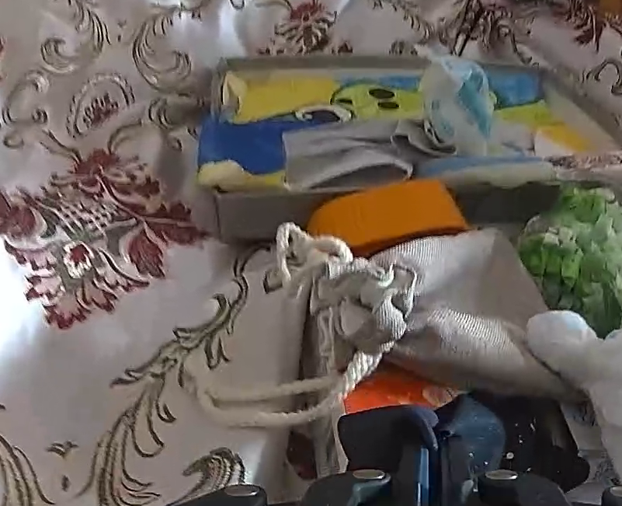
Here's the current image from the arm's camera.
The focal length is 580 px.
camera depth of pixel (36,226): 12 inches
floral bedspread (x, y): (38,162)
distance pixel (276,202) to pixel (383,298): 7 inches
